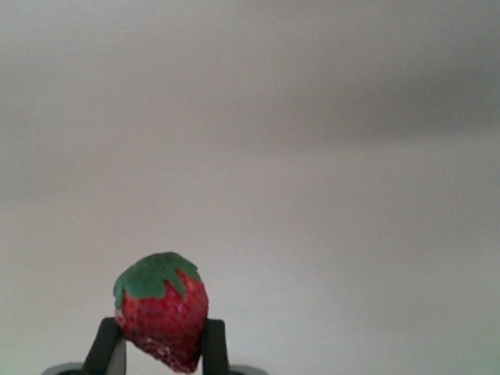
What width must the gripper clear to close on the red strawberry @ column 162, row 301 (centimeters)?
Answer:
approx. 2.9 cm
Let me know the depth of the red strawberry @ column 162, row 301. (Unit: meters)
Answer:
approx. 0.140 m
